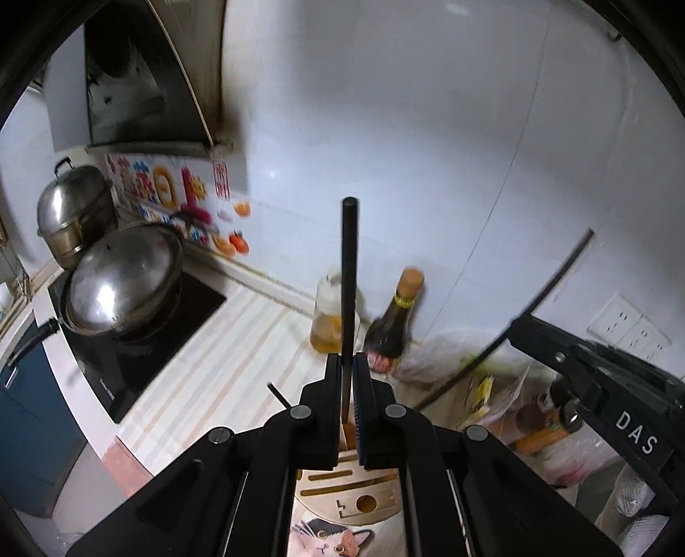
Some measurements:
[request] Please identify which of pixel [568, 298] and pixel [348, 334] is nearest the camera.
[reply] pixel [348, 334]
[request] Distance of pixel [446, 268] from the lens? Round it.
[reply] 38 cm
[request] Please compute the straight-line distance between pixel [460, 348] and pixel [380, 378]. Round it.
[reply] 16 cm
